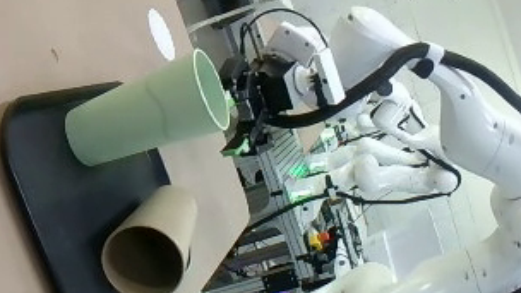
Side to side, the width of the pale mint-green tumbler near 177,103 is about 7.1 centimeters.
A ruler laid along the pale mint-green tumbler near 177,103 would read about 17.2 centimeters.
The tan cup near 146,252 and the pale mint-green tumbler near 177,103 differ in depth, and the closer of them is the pale mint-green tumbler.
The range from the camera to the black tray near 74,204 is 61.1 centimeters.
